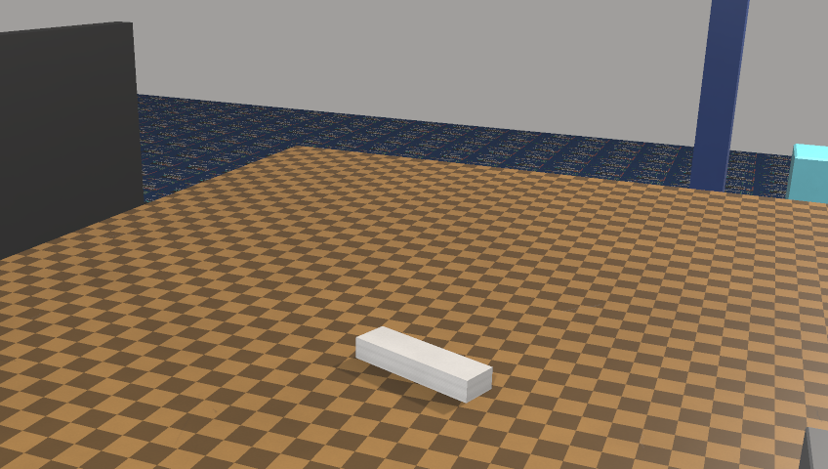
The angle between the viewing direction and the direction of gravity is 73°.
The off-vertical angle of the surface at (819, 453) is 90°.
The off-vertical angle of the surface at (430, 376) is 0°.
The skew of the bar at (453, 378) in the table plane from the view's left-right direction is 41°.
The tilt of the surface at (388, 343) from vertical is 89°.
